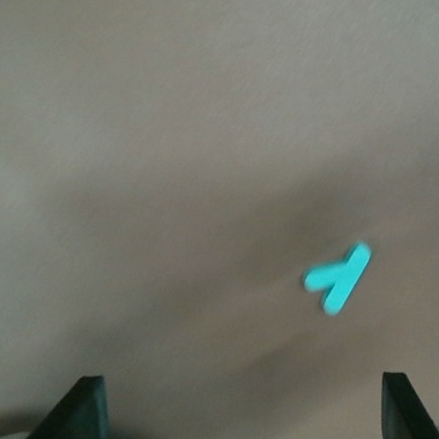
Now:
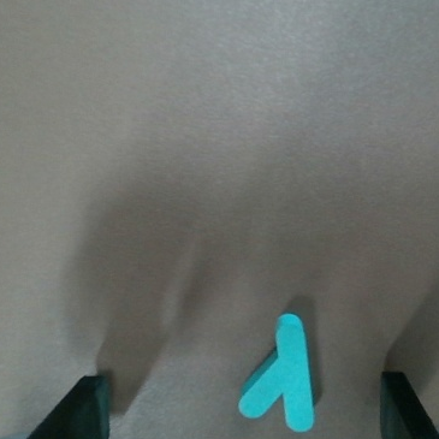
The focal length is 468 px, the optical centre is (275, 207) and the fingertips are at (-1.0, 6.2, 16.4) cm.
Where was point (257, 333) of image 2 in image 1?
[335, 247]
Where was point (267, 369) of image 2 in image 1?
[333, 267]
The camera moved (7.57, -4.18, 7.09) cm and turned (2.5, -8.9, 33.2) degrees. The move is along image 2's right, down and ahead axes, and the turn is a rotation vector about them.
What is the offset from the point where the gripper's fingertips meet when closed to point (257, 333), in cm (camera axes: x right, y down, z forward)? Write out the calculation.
In image 1: (335, 247)
Lens distortion: small
Without the rotation = (335, 247) rotated by (-2.5, 8.9, -33.2) degrees = (426, 206)
Disparity in x = 426 - 257 = 169 px
Pixels from centre = 426 - 275 = 151 px
Depth = (focal length · move right - pixels from centre · move ahead) / disparity = (468 · 7.57 - 151 · 7.09) / 169 = (3542.76 - 1070.59) / 169 = 2472.17 / 169 = 14.6 cm
Right of the camera = (x - centre x) · depth / focal length = (257 - 275) · 14.6 / 468 = -0.6 cm
Down from the camera = (y - centre y) · depth / focal length = (333 - 207) · 14.6 / 468 = 3.9 cm
Offset = (right, down, depth) - fingertips = (-0.6, 3.9, 14.6) - (-1.0, 6.2, 16.4) = (0.4, -2.3, -1.8) cm
Between the fingers? no
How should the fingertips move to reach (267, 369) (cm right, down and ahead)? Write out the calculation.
In image 1: (333, 267)
Lens distortion: small
Without the rotation = (333, 267) rotated by (-2.5, 8.9, -33.2) degrees = (436, 225)
Disparity in x = 436 - 267 = 169 px
Pixels from centre = 436 - 275 = 161 px
Depth = (focal length · move right - pixels from centre · move ahead) / disparity = (468 · 7.57 - 161 · 7.09) / 169 = (3542.76 - 1141.49) / 169 = 2401.27 / 169 = 14.2 cm
Right of the camera = (x - centre x) · depth / focal length = (267 - 275) · 14.2 / 468 = -0.2 cm
Down from the camera = (y - centre y) · depth / focal length = (369 - 207) · 14.2 / 468 = 4.9 cm
Offset = (right, down, depth) - fingertips = (-0.2, 4.9, 14.2) - (-1.0, 6.2, 16.4) = (0.8, -1.3, -2.2) cm
Between the fingers? maybe
